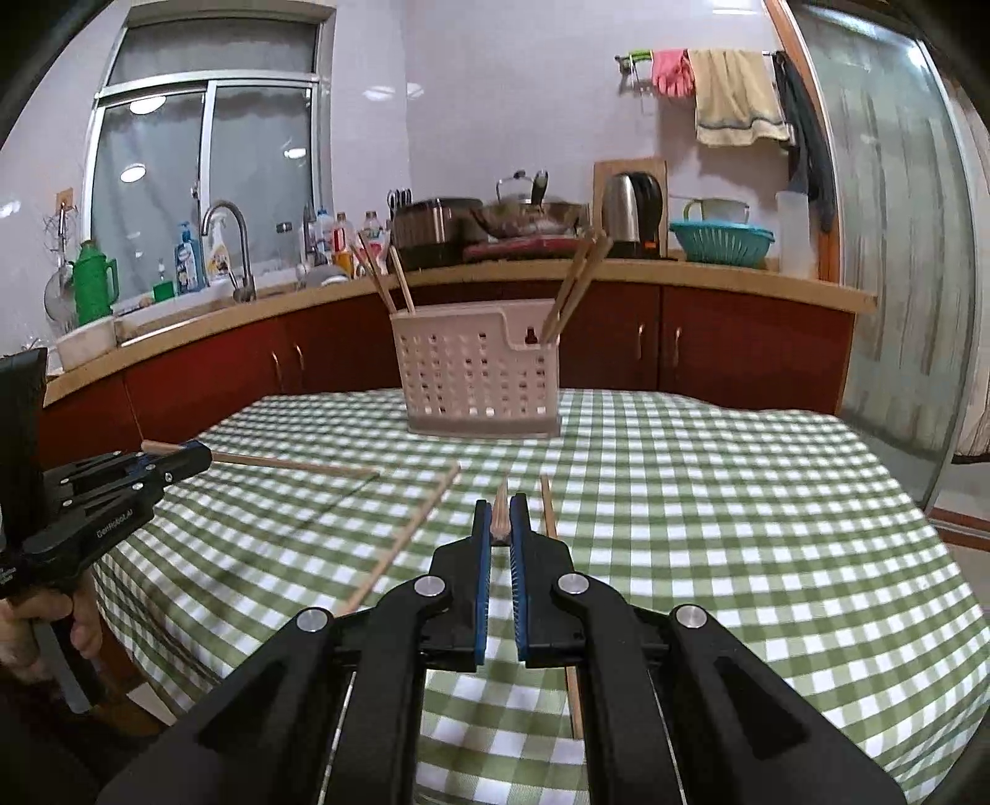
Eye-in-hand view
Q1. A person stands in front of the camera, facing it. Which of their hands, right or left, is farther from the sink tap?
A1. left

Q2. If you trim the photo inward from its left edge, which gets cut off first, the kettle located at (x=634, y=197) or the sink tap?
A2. the sink tap

